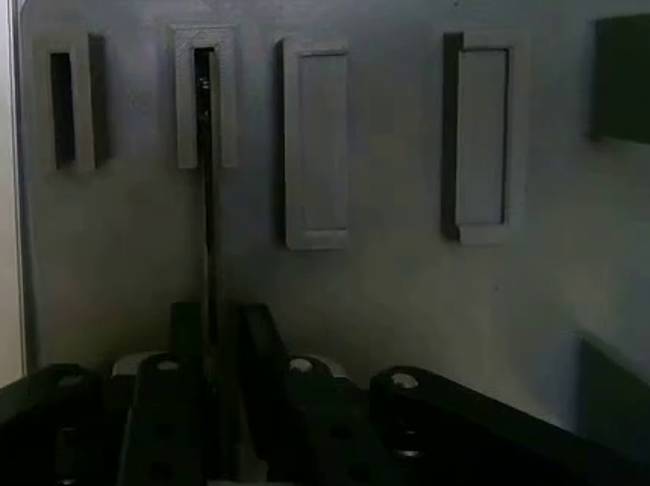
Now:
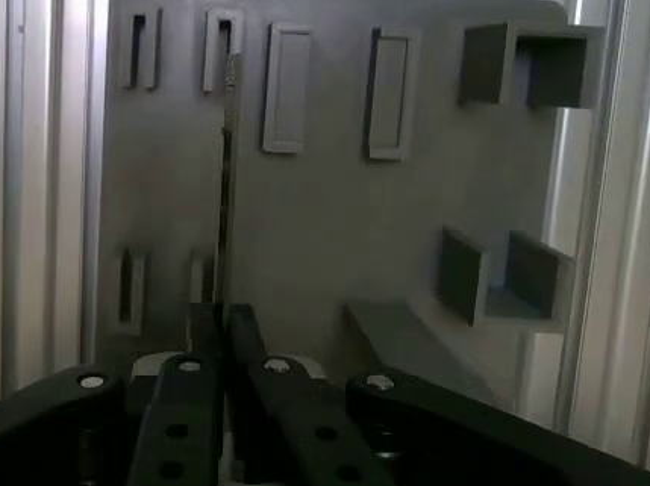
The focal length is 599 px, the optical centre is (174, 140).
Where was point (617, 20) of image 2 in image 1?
out of view
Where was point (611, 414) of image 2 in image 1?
out of view
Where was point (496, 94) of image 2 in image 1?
out of view
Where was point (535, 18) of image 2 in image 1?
out of view
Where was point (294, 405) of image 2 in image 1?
on the gripper
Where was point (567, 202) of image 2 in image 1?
out of view
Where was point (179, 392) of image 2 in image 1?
on the gripper
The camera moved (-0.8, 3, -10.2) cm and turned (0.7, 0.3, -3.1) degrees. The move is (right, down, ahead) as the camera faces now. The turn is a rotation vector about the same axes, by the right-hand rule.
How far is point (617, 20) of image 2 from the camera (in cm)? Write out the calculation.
Same point in image 1: out of view, so can't triangulate
Estimated depth ~ 27.4 cm
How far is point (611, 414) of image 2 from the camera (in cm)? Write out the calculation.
Same point in image 1: out of view, so can't triangulate
Estimated depth ~ 29.3 cm
